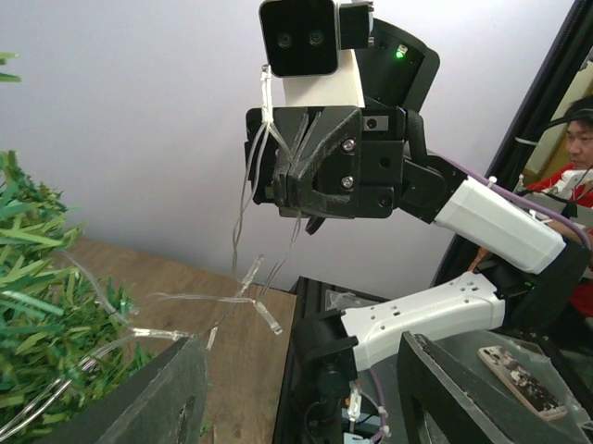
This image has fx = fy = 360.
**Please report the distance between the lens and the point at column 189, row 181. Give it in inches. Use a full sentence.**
The distance between the lens and the point at column 189, row 181 is 28.3 in.

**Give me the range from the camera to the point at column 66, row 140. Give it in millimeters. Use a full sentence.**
The point at column 66, row 140 is at a depth of 703 mm.

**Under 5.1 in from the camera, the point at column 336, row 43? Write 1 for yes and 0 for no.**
0

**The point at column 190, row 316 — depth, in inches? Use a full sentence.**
The point at column 190, row 316 appears at a camera distance of 23.8 in.

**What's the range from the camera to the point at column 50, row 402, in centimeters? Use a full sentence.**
The z-distance from the camera to the point at column 50, row 402 is 11.8 cm.

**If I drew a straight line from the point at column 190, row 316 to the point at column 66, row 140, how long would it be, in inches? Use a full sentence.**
The actual distance between the point at column 190, row 316 and the point at column 66, row 140 is close to 17.1 in.

